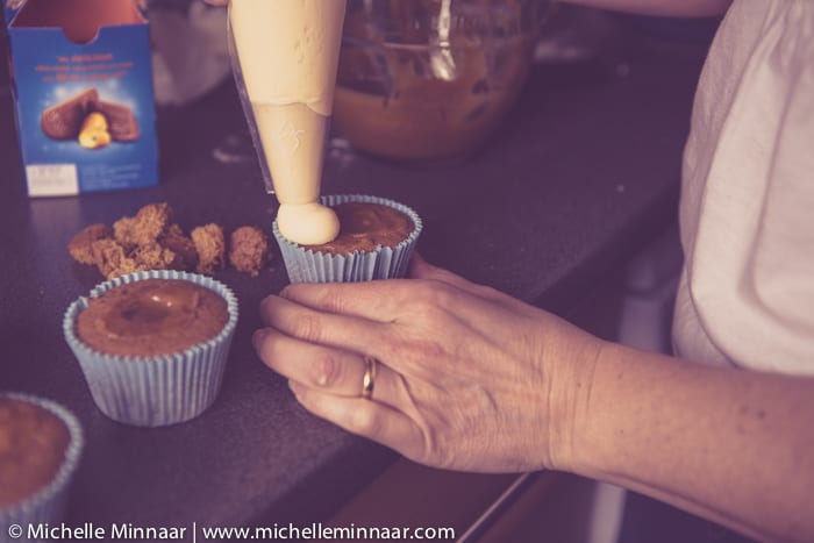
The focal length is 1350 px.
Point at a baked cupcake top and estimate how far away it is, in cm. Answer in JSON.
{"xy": [151, 318], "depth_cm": 56.0}
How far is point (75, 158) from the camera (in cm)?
72.1
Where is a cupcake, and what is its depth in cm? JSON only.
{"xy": [154, 344], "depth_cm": 54.3}
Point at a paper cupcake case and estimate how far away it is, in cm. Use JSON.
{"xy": [154, 374], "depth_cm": 53.8}
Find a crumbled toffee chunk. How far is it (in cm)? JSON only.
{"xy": [248, 250], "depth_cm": 66.5}
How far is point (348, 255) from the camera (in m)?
0.62
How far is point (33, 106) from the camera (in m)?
0.70
